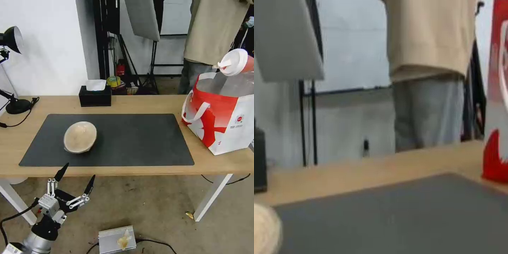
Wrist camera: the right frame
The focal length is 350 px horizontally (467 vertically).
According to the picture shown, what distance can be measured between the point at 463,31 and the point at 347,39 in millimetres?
1844

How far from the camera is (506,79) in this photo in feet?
2.089

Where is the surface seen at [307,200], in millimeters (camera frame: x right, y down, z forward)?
(-139, 105, 660)

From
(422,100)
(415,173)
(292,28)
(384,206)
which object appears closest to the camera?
(384,206)

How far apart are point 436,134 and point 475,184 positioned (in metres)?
0.696

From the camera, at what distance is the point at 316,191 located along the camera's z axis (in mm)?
704

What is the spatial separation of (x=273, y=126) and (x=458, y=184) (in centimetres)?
265.0

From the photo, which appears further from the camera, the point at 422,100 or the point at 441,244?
the point at 422,100

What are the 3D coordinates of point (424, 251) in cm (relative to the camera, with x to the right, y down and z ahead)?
(5.9, 12.5, 46.8)

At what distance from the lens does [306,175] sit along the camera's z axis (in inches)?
31.57

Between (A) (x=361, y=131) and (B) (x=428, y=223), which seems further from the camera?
(A) (x=361, y=131)

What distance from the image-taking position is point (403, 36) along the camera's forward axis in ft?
4.376

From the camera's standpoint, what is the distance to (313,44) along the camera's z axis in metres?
1.880

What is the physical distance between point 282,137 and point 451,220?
279.3 cm

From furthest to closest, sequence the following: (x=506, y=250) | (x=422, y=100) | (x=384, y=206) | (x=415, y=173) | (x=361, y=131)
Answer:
1. (x=361, y=131)
2. (x=422, y=100)
3. (x=415, y=173)
4. (x=384, y=206)
5. (x=506, y=250)

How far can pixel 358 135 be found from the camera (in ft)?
11.120

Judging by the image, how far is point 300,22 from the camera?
6.043 ft

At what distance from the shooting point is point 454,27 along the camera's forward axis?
1.320m

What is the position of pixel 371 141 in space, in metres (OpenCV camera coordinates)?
(-0.089, 0.105, 3.444)

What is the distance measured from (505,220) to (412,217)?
0.475ft

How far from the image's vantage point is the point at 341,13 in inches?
118.32

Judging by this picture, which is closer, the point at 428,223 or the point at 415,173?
the point at 428,223

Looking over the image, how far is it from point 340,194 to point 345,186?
49 mm
